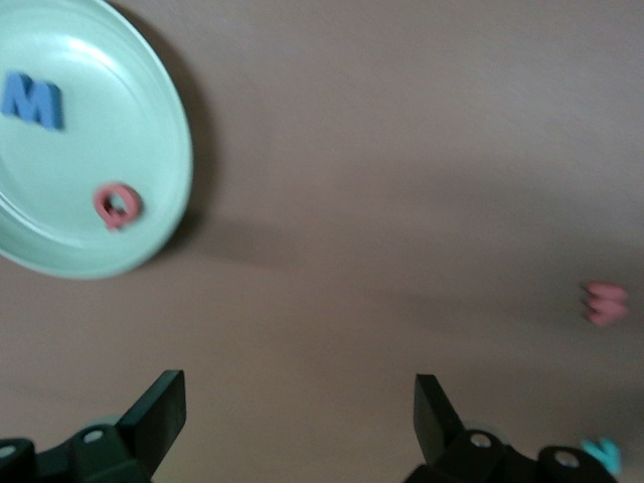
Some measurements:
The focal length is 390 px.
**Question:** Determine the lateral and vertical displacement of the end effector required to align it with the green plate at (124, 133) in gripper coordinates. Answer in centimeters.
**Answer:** left by 13.3 centimeters and up by 13.2 centimeters

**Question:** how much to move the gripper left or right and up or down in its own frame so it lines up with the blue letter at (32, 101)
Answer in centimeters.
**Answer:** left by 19.1 centimeters and up by 15.2 centimeters

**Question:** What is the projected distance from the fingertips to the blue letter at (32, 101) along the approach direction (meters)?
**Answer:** 0.115 meters

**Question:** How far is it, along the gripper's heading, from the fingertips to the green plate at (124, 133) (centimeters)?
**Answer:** 12.4 centimeters

